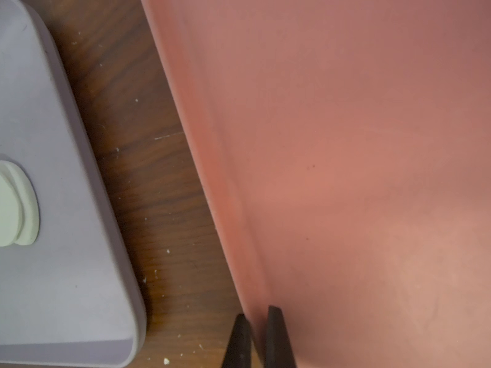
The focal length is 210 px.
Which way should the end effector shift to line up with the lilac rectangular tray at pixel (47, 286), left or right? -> From what I can see, left.
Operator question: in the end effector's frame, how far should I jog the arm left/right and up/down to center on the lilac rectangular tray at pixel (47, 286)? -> It's 160 mm left and 52 mm down.
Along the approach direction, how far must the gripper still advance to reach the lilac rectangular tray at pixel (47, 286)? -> Close to 52 mm.
